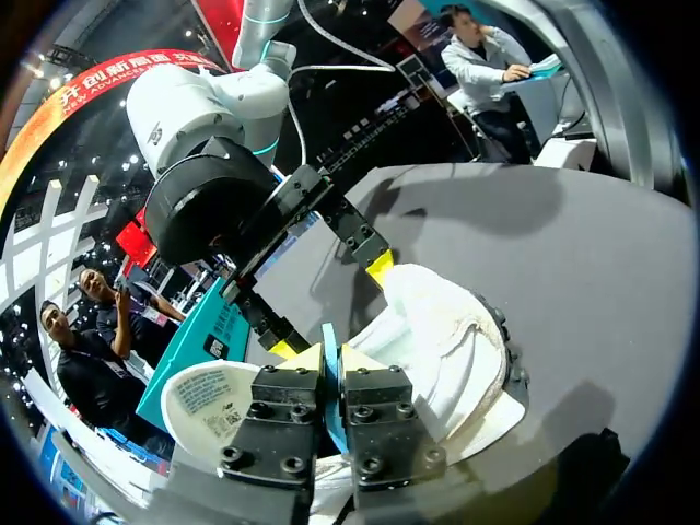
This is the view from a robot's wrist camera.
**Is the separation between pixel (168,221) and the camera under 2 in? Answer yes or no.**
no

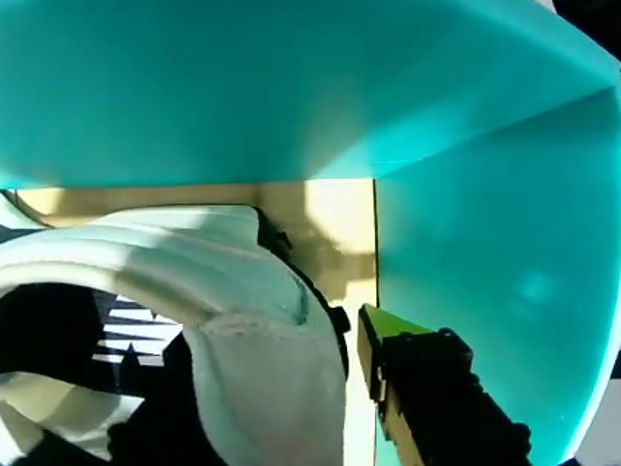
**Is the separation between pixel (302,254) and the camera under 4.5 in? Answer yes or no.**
no

